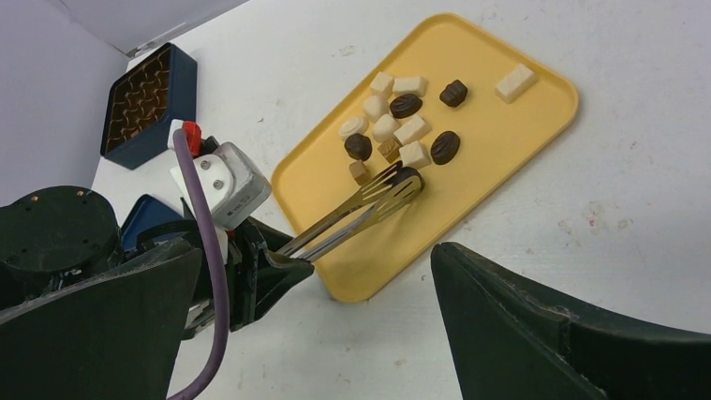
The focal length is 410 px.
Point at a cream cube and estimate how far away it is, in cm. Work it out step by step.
Pixel: (413, 130)
Edges: (399, 142), (423, 121)
Apparent size = √((423 − 399)² + (142 − 121)²) = 32 px
Real size ≈ 3.3 cm
Depth = focal length × real size / apparent size = 410 × 3.3 / 32 = 42.3 cm
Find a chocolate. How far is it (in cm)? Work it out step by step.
Pixel: (405, 105)
Edges: (392, 112), (419, 98)
Apparent size = √((419 − 392)² + (112 − 98)²) = 30 px
Real size ≈ 3.4 cm
Depth = focal length × real size / apparent size = 410 × 3.4 / 30 = 46.5 cm
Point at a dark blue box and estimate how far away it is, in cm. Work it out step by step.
Pixel: (154, 93)
Edges: (101, 154), (194, 61)
Apparent size = √((194 − 101)² + (154 − 61)²) = 132 px
Real size ≈ 24.0 cm
Depth = focal length × real size / apparent size = 410 × 24.0 / 132 = 74.5 cm
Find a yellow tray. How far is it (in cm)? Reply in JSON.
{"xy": [449, 51], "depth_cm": 46.4}
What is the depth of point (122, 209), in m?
0.735
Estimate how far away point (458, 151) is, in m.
0.414
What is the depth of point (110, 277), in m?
0.100
